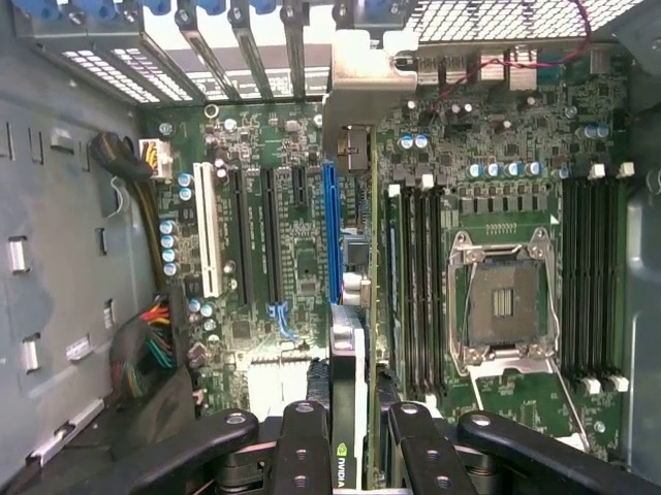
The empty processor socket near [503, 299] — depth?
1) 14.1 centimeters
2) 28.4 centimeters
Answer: 2
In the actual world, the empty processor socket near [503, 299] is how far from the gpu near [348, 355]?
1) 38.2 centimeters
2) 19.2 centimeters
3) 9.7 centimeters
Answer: 2
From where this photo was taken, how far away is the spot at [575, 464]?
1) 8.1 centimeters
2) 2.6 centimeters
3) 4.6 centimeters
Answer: 1
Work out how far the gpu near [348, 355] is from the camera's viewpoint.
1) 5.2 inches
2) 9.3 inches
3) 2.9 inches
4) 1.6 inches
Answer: 1
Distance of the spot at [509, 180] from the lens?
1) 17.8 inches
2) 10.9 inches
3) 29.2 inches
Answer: 2
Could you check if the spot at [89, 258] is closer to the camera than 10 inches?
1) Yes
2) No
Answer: 1
